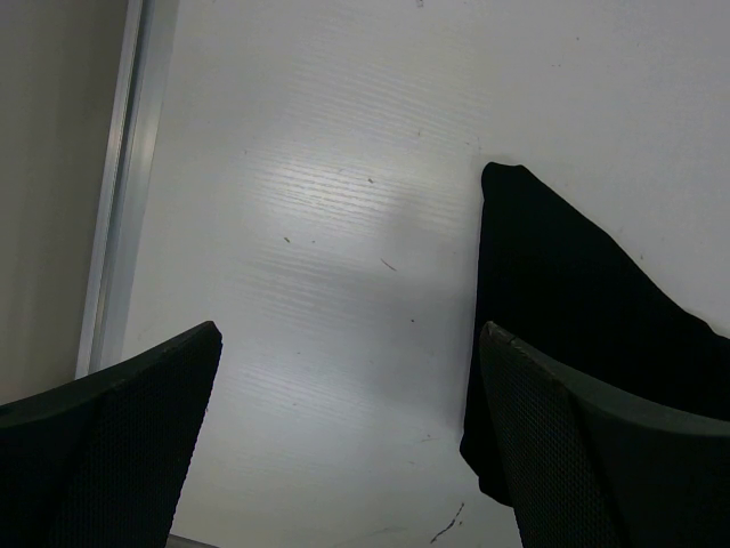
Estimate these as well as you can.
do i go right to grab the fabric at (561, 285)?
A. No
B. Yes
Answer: B
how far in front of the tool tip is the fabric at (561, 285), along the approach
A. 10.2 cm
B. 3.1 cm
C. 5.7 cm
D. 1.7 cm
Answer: A
